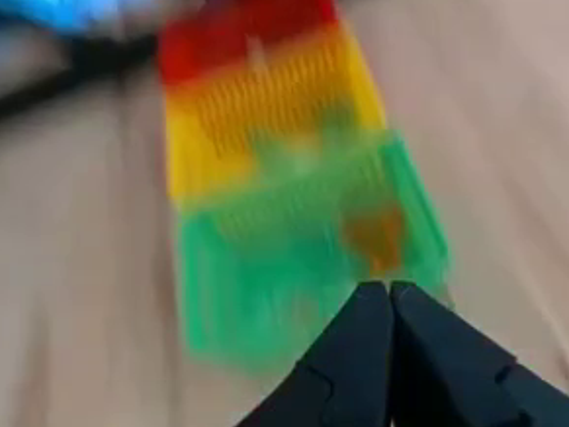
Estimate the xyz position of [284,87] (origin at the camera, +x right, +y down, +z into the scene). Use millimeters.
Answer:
(1, -99, 494)

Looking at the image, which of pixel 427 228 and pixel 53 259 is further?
pixel 53 259

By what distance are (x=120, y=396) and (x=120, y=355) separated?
1.18 inches

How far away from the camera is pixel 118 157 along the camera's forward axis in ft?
1.845

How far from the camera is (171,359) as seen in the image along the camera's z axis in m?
0.414

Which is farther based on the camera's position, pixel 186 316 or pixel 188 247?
pixel 188 247

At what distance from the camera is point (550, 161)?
0.400 m

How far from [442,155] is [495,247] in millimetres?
87

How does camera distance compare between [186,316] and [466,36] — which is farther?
[466,36]

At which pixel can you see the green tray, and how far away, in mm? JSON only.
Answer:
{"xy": [292, 230], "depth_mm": 436}

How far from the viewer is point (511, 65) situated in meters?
0.464

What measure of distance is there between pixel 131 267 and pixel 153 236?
29 millimetres

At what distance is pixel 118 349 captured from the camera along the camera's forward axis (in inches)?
17.07

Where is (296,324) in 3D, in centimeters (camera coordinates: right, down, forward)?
(0.8, 6.7, 39.1)

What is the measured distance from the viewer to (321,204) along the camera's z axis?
426mm

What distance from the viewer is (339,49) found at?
1.557ft

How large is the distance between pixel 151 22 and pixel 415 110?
1.031ft

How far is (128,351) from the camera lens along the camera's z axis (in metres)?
0.431
